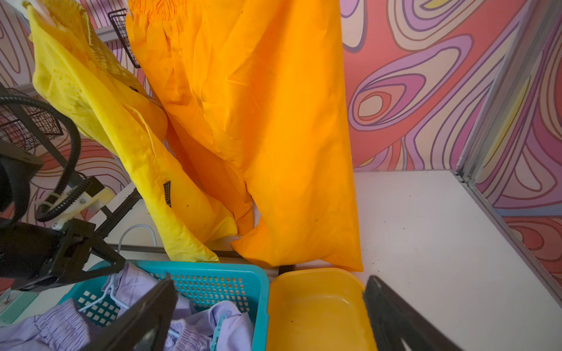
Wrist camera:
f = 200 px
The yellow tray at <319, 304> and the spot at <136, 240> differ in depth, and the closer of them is the yellow tray at <319, 304>.
